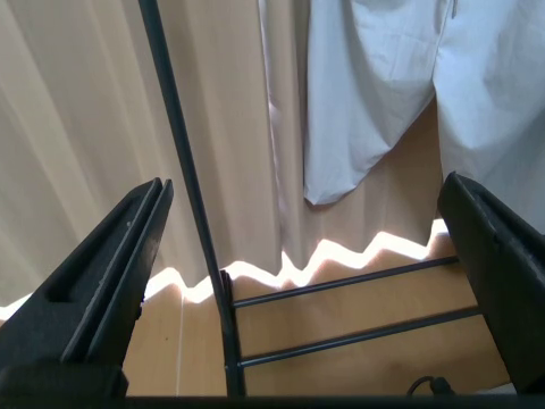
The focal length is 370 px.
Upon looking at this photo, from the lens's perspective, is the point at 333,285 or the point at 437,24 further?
the point at 333,285

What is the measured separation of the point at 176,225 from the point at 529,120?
0.72 metres

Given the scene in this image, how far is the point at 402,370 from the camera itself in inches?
32.08

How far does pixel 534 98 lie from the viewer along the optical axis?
49.6 centimetres

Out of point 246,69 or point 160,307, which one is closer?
point 246,69

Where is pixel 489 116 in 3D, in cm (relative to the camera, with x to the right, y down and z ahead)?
(31.7, -12.9, 53.8)

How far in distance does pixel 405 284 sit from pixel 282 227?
0.36 meters

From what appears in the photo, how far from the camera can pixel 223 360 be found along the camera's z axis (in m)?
0.88

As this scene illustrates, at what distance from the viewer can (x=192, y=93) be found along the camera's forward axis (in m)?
0.75

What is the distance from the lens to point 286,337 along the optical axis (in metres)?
0.91

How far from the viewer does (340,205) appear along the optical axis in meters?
0.94

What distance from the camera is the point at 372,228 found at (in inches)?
39.65

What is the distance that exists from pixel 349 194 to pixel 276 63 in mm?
375

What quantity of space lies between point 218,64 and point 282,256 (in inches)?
20.92

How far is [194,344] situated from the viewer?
3.027 feet

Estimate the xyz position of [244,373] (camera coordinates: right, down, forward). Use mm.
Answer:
(-63, 383, 850)

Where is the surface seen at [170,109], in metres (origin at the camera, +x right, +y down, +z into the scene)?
(-0.148, -0.139, 0.548)

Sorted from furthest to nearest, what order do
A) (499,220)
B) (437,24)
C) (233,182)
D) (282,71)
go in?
(233,182) > (282,71) > (437,24) > (499,220)

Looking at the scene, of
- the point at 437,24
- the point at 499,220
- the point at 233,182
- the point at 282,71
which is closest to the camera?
the point at 499,220

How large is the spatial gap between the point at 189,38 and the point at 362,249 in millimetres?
684

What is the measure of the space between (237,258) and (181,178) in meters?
0.33

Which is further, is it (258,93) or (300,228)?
(300,228)

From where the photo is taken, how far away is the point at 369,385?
0.79m
